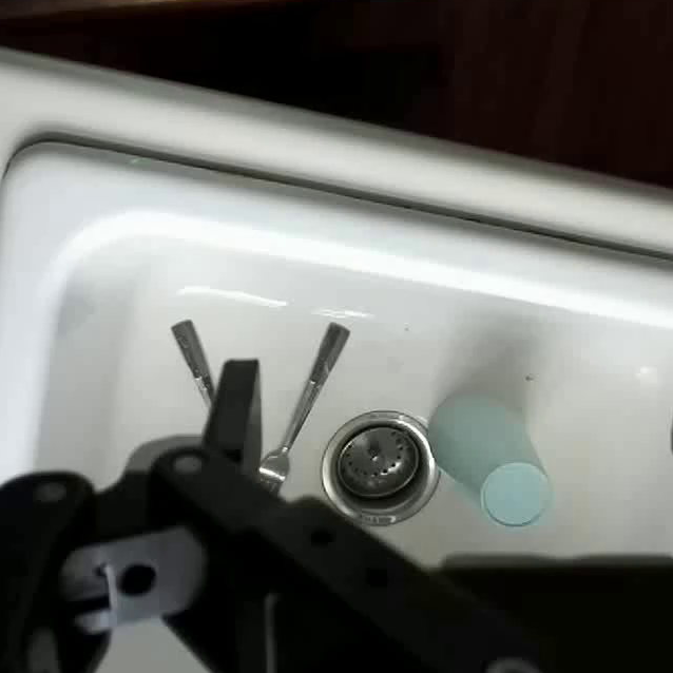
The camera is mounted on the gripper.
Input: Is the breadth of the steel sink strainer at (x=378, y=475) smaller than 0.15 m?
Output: Yes
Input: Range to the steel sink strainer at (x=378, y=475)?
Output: Approximately 766 mm
